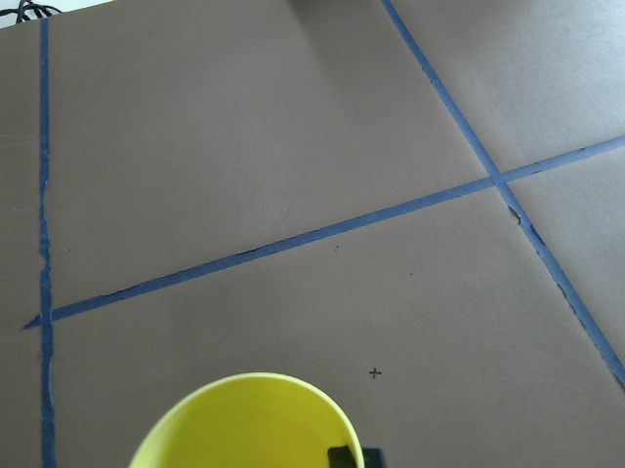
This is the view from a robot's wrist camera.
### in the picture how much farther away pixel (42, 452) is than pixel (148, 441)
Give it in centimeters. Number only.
14.0

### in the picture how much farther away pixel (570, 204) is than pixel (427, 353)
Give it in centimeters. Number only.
5.4

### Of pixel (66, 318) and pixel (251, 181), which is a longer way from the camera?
pixel (251, 181)

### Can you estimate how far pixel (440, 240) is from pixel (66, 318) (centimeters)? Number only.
31.1

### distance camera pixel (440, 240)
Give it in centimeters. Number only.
37.7

